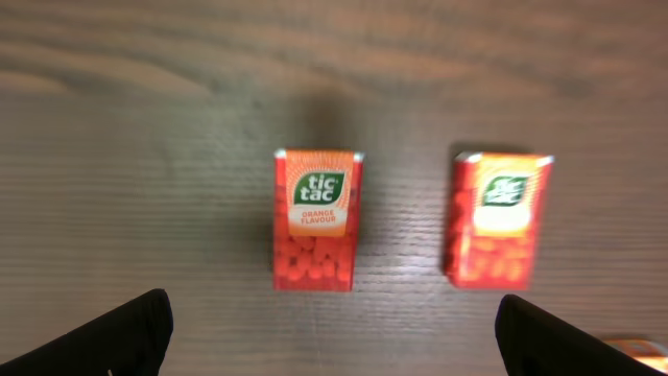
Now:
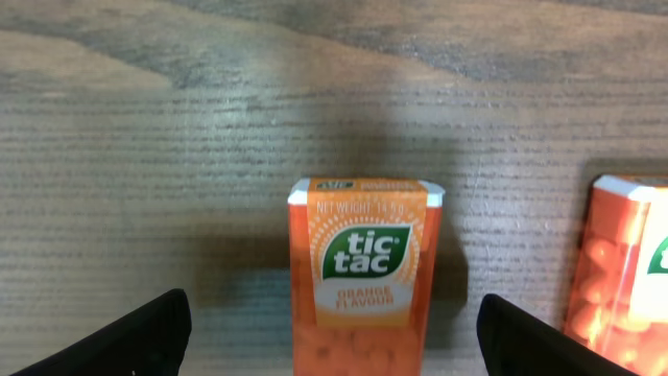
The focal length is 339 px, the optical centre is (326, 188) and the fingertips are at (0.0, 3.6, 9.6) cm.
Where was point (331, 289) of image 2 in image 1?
[298, 211]
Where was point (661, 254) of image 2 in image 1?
[487, 194]
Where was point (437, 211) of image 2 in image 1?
[360, 165]
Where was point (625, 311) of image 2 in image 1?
[474, 232]
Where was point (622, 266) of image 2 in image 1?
[470, 202]
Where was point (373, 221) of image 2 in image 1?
[323, 169]
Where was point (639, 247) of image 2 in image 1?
[476, 189]
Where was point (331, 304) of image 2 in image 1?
[298, 220]
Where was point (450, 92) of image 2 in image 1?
[371, 102]
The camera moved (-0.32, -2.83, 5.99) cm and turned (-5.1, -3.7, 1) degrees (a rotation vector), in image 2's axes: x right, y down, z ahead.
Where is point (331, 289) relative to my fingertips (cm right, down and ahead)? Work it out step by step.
Same point in image 1: (298, 211)
Lens distortion: small
With the camera's turn undone = (298, 211) rotated by (5.1, 3.7, -1) degrees = (320, 181)
Disparity in y = 181 − 289 = -108 px
Pixels from centre = 181 − 188 = -7 px
Depth = (focal length × move down − pixels from centre × move ahead) ÷ disparity = (339 × (-2.83) − (-7) × 5.99) ÷ (-108) = (-959.37 − (-41.93)) ÷ (-108) = -917.44 ÷ (-108) = 8.5 cm
Right of the camera = (x − centre x) × depth ÷ focal length = (331 − 326) × 8.5 ÷ 339 = 0.1 cm
Down from the camera = (y − centre y) × depth ÷ focal length = (289 − 188) × 8.5 ÷ 339 = 2.5 cm
From the fingertips = (right, down, depth) − fingertips = (0.1, 2.5, 8.5) − (0.0, 3.6, 9.6) = (0.1, -1.1, -1.1) cm
Is that point where the fingertips would close? maybe
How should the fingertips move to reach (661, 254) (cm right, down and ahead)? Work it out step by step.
Same point in image 1: (487, 194)
Lens distortion: small
With the camera's turn undone = (487, 194) rotated by (5.1, 3.7, -1) degrees = (515, 160)
Disparity in x = 515 − 661 = -146 px
Pixels from centre = 515 − 326 = 189 px
Depth = (focal length × move right − pixels from centre × move ahead) ÷ disparity = (339 × (-0.32) − 189 × 5.99) ÷ (-146) = (-108.48 − 1132.11) ÷ (-146) = -1240.59 ÷ (-146) = 8.5 cm
Right of the camera = (x − centre x) × depth ÷ focal length = (661 − 326) × 8.5 ÷ 339 = 8.4 cm
Down from the camera = (y − centre y) × depth ÷ focal length = (254 − 188) × 8.5 ÷ 339 = 1.7 cm
From the fingertips = (right, down, depth) − fingertips = (8.4, 1.7, 8.5) − (0.0, 3.6, 9.6) = (8.4, -1.9, -1.1) cm
Is that point where the fingertips would close? no
